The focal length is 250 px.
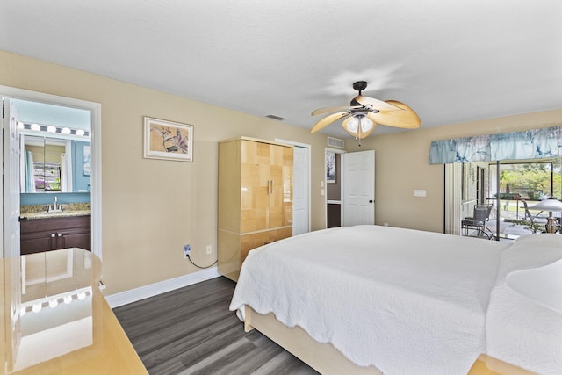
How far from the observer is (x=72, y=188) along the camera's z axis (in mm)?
3953

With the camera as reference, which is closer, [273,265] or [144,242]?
[273,265]

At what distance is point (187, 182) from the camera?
3172 mm

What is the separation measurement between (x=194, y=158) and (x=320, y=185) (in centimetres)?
270

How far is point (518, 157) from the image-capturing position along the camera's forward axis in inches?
140

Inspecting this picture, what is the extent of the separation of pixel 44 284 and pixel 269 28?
6.22ft

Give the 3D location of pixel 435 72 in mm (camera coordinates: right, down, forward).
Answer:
(1448, -1075, 2344)

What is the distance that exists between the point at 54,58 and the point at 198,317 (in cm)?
265

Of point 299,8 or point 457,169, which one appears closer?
point 299,8

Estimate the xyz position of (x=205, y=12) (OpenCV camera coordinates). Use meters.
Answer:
(-0.48, -1.10, 1.58)

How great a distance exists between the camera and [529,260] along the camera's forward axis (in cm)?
143

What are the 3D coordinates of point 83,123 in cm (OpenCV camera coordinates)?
(-313, -102, 398)

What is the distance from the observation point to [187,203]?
3.18m

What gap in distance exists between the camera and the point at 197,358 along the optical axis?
1.85 m

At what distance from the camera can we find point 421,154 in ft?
14.8

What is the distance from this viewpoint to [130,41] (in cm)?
190

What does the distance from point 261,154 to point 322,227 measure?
249 cm

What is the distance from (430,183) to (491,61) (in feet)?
8.68

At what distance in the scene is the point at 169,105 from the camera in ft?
9.86

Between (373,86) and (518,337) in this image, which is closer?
(518,337)

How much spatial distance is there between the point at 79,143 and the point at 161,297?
299 centimetres

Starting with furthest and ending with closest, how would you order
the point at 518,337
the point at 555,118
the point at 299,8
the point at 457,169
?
the point at 457,169, the point at 555,118, the point at 299,8, the point at 518,337

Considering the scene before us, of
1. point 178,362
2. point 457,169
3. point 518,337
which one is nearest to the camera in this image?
point 518,337
